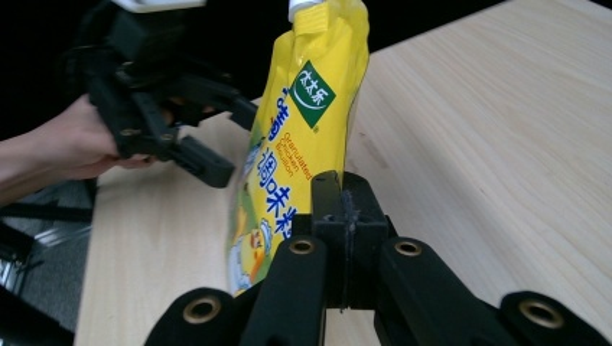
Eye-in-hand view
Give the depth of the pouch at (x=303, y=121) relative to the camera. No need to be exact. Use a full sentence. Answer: The range from the camera to the pouch at (x=303, y=121) is 0.13 m.
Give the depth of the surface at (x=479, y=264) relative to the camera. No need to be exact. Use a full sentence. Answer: The range from the camera to the surface at (x=479, y=264) is 0.22 m.
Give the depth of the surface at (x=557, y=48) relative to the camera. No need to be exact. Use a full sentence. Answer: The range from the camera to the surface at (x=557, y=48) is 0.32 m.
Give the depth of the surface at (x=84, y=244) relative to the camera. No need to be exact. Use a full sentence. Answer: The range from the camera to the surface at (x=84, y=244) is 1.15 m.
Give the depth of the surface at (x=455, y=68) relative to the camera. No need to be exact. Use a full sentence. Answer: The range from the camera to the surface at (x=455, y=68) is 0.34 m.
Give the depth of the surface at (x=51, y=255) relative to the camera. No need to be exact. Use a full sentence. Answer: The range from the camera to the surface at (x=51, y=255) is 1.16 m.
